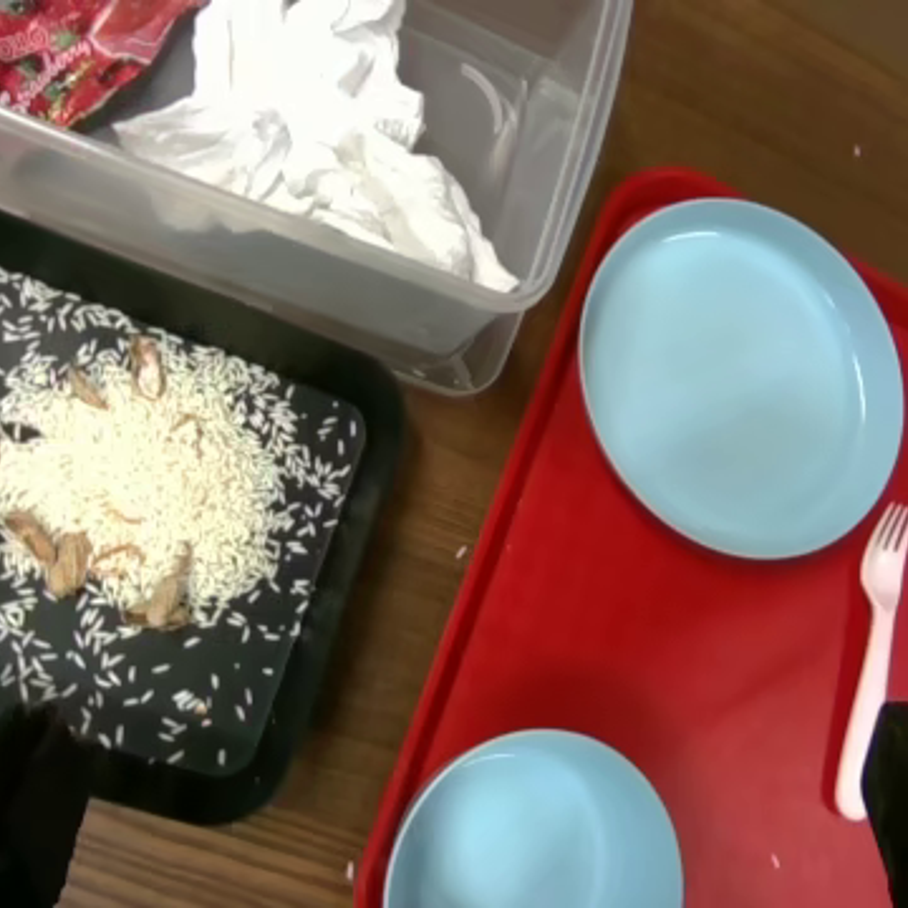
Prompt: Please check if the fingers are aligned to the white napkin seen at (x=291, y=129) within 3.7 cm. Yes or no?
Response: no

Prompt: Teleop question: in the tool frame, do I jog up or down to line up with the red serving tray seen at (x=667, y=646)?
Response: down

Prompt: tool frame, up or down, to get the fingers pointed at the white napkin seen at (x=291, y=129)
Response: up

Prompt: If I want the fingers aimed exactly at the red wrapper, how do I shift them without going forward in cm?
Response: left by 19, then up by 7

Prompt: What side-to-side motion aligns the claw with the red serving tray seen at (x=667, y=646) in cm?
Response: right by 9

